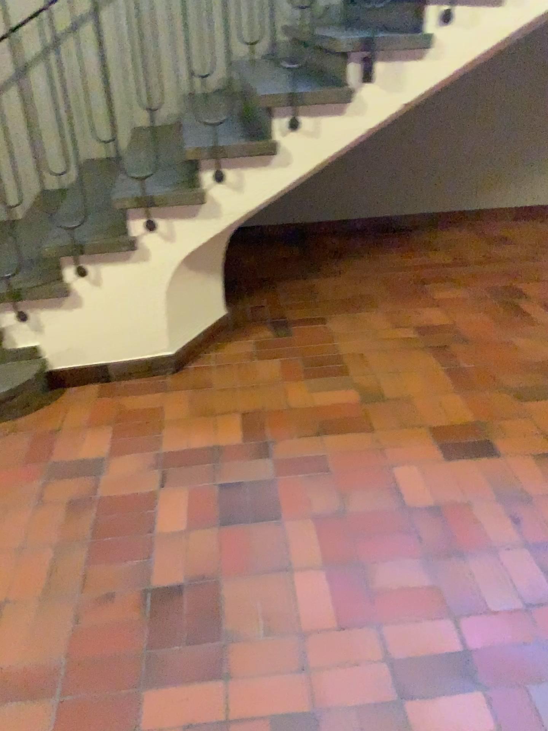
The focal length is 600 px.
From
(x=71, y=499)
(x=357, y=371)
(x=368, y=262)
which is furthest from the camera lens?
(x=368, y=262)

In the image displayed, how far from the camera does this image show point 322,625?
161cm

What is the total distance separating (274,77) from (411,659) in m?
2.37

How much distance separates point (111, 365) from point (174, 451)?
655 millimetres

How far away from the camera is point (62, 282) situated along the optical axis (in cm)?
247

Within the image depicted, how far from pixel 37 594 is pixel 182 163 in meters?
1.62

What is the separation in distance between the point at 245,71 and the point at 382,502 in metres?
2.04

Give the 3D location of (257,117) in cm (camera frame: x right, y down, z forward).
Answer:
(-7, -99, 250)

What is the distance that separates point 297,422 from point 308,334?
0.74 meters

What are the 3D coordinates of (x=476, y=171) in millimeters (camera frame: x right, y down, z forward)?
(1435, -1310, 4258)

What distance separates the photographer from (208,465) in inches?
86.2

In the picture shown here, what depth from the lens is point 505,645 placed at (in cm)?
154

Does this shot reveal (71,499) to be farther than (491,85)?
No

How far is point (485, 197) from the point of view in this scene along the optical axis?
437 centimetres

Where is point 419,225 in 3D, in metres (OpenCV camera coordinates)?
(1.06, -0.95, 4.35)

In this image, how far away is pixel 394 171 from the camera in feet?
13.8

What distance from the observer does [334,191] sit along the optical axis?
4.20 m

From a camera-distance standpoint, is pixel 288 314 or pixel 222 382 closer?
pixel 222 382

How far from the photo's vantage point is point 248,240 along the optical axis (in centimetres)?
422

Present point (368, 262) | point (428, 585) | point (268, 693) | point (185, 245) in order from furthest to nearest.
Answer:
point (368, 262) → point (185, 245) → point (428, 585) → point (268, 693)

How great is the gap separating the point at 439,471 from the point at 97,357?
1.53 metres

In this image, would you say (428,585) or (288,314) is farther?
(288,314)

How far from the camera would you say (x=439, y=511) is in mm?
1944
